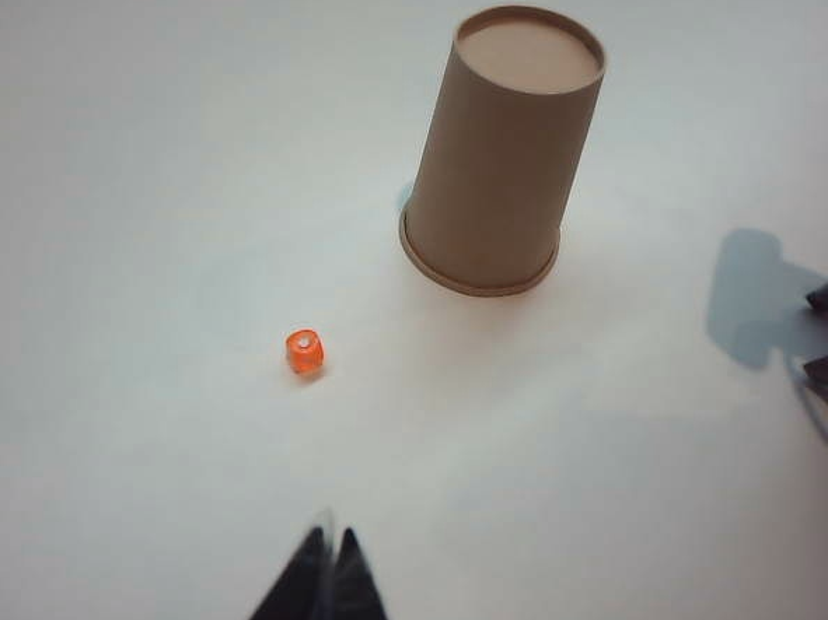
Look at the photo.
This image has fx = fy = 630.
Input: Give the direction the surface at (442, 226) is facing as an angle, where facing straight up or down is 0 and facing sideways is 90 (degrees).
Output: 84°.
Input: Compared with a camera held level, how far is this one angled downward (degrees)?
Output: 54°.
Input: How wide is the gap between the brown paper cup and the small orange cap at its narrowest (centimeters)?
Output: 6cm.
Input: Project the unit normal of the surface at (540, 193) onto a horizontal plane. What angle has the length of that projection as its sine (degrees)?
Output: 86°.
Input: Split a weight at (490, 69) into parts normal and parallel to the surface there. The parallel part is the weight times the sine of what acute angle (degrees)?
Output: 8°.
